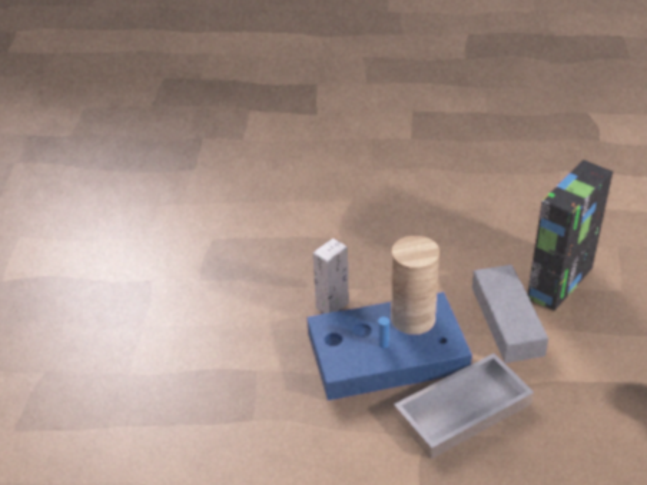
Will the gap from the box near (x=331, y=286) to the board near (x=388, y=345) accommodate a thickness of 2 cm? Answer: No.
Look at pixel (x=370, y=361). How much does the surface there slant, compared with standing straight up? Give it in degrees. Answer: 90
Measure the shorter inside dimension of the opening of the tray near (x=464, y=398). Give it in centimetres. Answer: 4
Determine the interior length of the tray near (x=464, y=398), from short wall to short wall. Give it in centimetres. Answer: 8
